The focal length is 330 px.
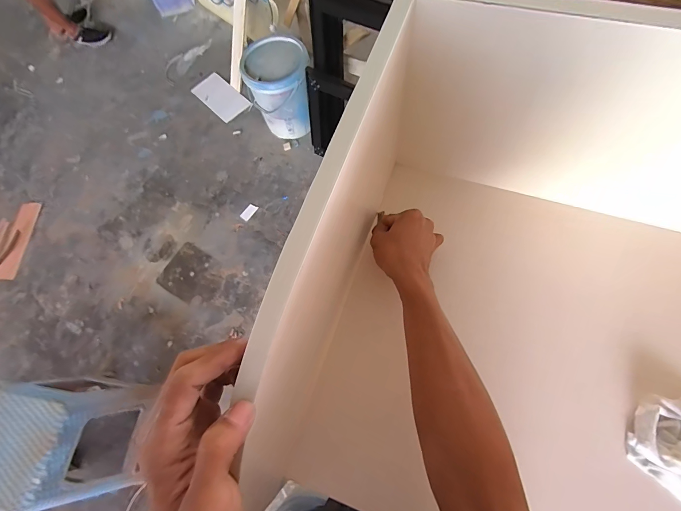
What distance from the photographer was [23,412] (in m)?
0.921

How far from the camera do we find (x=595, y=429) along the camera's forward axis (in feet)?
1.635

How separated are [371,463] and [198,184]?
1577 millimetres

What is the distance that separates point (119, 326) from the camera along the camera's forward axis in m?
1.470

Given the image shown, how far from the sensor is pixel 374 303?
0.505 m

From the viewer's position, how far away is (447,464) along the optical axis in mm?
309

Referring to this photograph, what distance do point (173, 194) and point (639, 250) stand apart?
5.832ft

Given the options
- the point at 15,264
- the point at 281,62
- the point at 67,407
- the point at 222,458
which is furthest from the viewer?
the point at 15,264

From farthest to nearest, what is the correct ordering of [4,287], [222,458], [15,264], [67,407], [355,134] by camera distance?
1. [15,264]
2. [4,287]
3. [67,407]
4. [355,134]
5. [222,458]

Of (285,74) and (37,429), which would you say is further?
(285,74)

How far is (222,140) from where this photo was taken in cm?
172.9

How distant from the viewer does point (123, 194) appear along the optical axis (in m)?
1.665

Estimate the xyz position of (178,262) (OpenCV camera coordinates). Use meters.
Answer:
(-0.746, 0.030, 1.523)

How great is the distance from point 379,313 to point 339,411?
0.149 m

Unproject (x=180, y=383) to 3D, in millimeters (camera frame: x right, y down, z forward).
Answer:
(-103, 83, 213)

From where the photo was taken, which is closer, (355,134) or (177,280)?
(355,134)

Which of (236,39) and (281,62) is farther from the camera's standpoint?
(236,39)

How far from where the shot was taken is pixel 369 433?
456 mm

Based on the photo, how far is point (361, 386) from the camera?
47.1cm

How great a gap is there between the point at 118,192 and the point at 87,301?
0.550 m

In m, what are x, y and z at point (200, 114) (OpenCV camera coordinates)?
(-0.754, -0.760, 1.779)

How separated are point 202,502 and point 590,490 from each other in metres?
0.583

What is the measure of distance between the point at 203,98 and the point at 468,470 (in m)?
2.010
